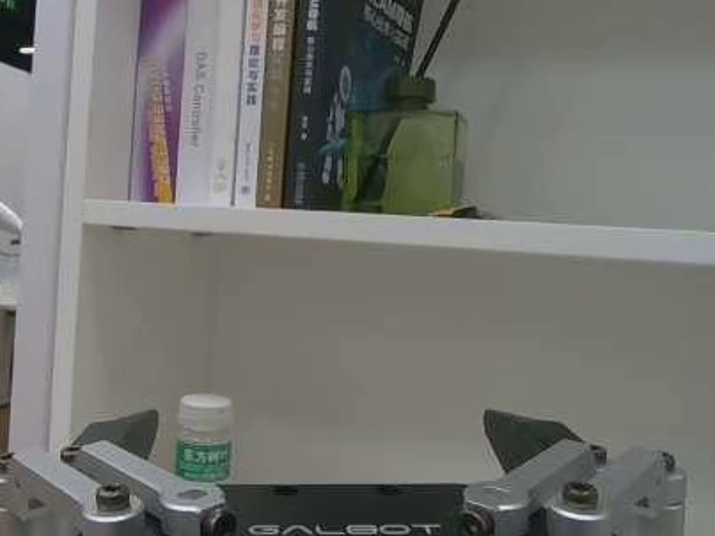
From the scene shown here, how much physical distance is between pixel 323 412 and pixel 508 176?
29.0 centimetres

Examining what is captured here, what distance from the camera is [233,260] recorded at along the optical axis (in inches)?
28.48

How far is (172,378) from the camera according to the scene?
0.652 metres

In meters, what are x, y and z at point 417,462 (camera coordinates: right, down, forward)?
(0.056, 0.187, 0.680)

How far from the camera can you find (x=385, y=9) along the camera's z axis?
0.611 meters

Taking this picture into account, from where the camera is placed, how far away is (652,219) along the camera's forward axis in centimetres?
63.4

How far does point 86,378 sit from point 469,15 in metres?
0.475

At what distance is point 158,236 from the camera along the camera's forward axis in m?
0.606

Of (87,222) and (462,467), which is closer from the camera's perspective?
(87,222)

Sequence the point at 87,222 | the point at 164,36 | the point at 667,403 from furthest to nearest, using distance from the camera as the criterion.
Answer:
1. the point at 667,403
2. the point at 164,36
3. the point at 87,222

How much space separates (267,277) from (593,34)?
1.249ft

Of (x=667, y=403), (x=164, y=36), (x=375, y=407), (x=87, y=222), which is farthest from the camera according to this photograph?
(x=375, y=407)

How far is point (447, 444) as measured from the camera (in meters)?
0.674

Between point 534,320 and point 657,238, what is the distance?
254mm

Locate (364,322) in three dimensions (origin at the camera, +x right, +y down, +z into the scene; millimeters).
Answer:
(6, 53, 691)

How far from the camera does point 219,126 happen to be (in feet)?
1.731

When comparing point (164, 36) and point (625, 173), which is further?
point (625, 173)

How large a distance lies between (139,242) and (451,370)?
31.2 cm

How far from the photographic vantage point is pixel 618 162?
2.099ft

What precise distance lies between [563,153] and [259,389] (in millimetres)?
373

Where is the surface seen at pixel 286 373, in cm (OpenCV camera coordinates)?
(-7.4, 10.8, 71.0)

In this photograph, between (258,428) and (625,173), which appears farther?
(258,428)

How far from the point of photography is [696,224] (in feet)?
2.055
